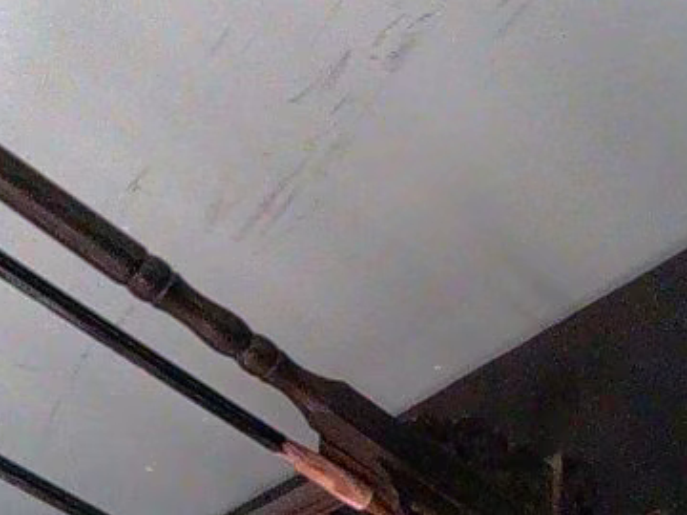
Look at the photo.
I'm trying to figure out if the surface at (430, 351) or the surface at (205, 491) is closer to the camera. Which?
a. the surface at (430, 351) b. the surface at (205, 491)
a.
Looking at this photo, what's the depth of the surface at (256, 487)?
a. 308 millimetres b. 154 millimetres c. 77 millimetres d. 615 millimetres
d.
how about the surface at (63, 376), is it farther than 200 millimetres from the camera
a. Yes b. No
a.
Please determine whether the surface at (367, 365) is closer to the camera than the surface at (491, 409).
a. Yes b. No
b.
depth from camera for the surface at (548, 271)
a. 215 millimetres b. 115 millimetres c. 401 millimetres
c.
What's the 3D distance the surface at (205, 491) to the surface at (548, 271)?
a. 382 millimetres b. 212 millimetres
a.
